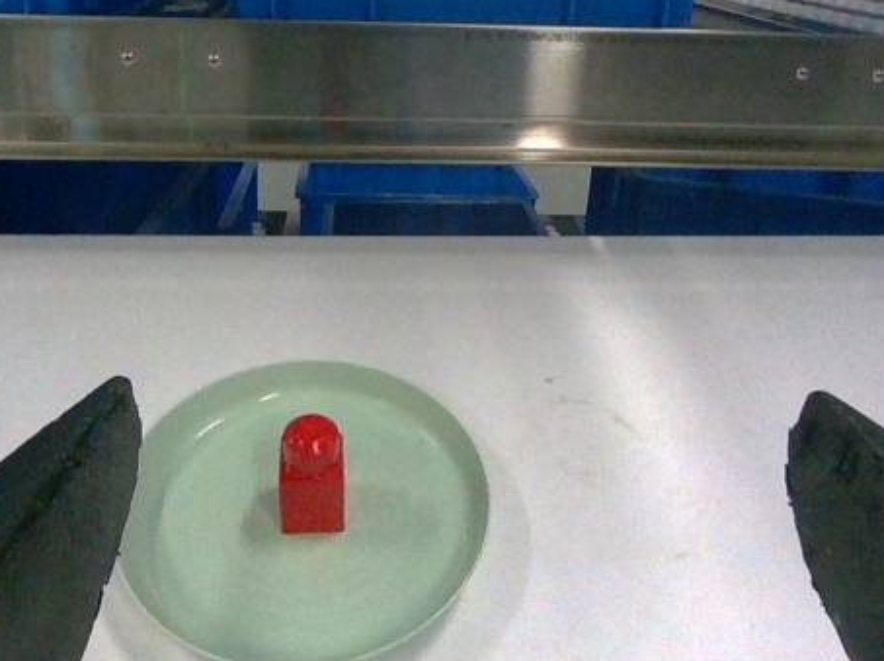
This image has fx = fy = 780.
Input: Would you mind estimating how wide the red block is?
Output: Looks like 3.0cm.
